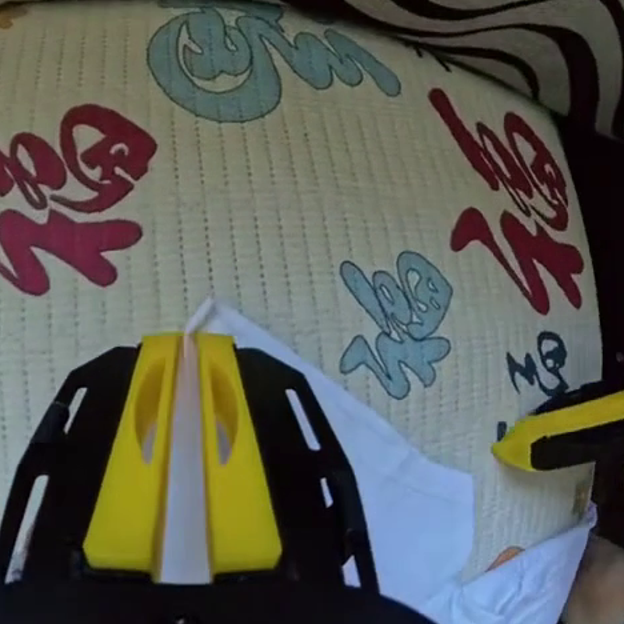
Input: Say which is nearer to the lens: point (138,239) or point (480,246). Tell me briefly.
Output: Point (138,239) is nearer the lens.
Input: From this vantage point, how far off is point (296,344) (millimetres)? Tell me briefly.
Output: It's about 189 millimetres away.
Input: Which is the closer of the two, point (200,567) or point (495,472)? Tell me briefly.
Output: That would be point (200,567).
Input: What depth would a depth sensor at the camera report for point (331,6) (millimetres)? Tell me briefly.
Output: Close to 215 millimetres.
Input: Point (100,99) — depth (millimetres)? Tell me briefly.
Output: Close to 167 millimetres.
